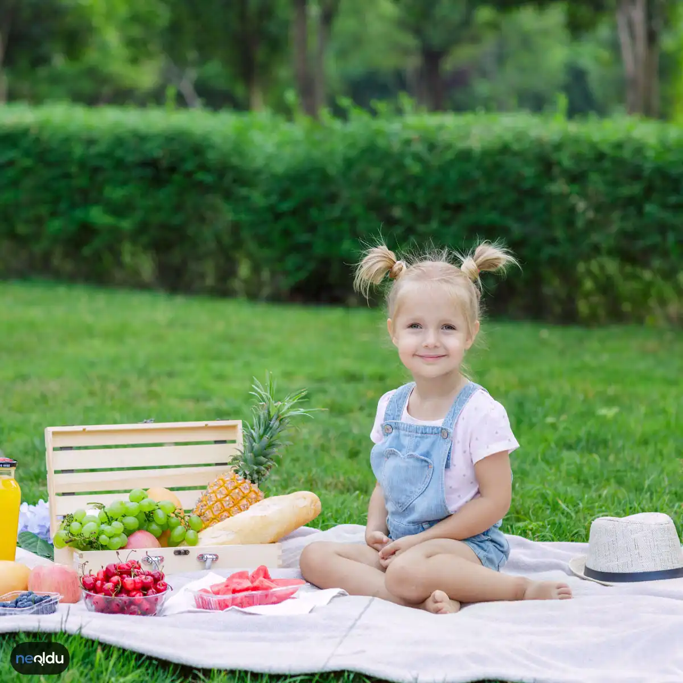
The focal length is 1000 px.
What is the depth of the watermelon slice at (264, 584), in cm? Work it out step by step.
Edges: (252, 585), (274, 583)
Real size ≈ 7.7 cm
Size in pixels = √((274 - 252)² + (585 - 583)²) = 22 px
Depth = focal length × real size / size in pixels = 1000 × 7.7 / 22 = 350.0 cm
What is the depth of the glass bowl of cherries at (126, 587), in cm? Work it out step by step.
Edges: (81, 583), (171, 588)
Real size ≈ 29.0 cm
Size in pixels = √((171 - 81)² + (588 - 583)²) = 90 px
Depth = focal length × real size / size in pixels = 1000 × 29.0 / 90 = 322.2 cm
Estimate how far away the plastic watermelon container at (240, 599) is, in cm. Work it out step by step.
Edges: (194, 597), (297, 591)
Real size ≈ 34.1 cm
Size in pixels = √((297 - 194)² + (597 - 591)²) = 103 px
Depth = focal length × real size / size in pixels = 1000 × 34.1 / 103 = 331.1 cm
